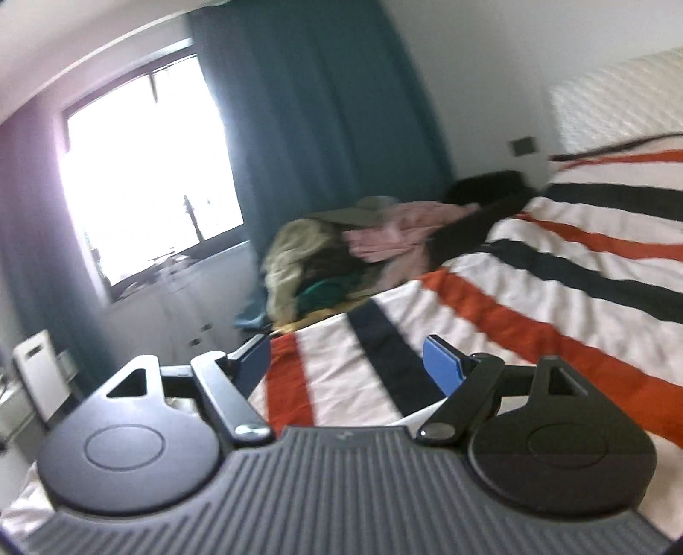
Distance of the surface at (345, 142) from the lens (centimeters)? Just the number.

183.8

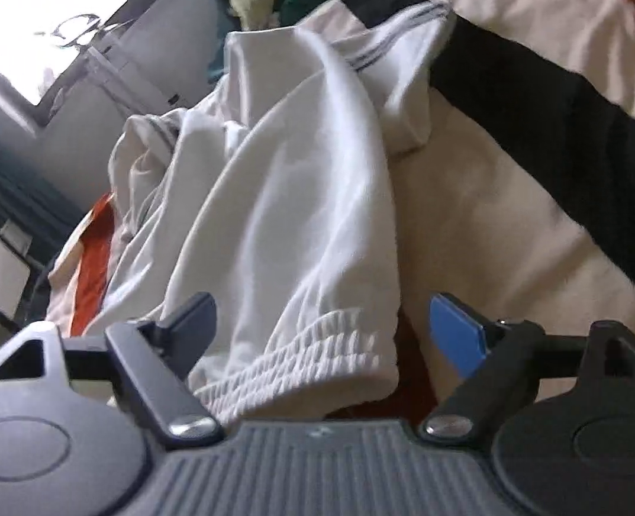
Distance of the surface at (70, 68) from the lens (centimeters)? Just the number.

166.1

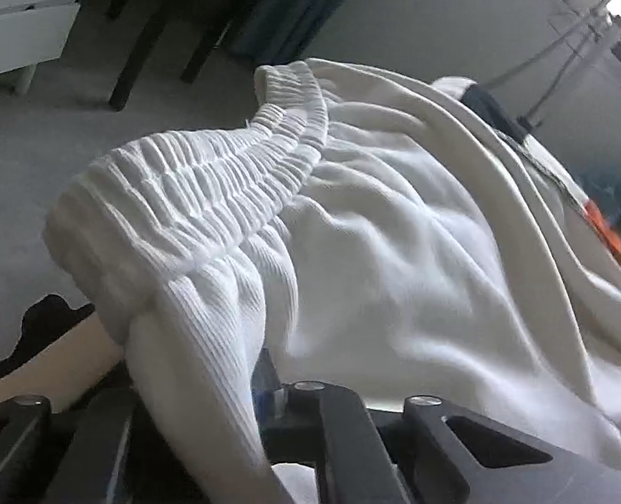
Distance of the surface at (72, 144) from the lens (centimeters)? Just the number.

114.0

